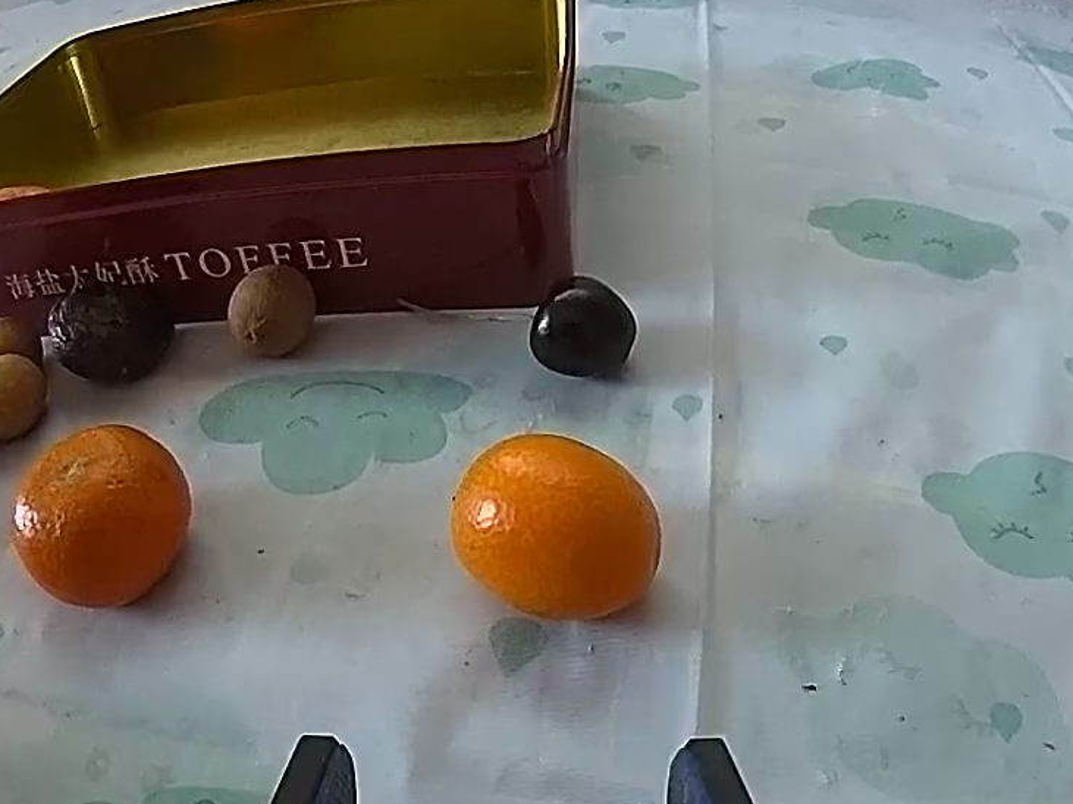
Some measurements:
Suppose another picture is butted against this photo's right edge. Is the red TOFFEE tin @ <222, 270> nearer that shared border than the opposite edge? no
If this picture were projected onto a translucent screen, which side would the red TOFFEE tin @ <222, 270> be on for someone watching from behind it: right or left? right
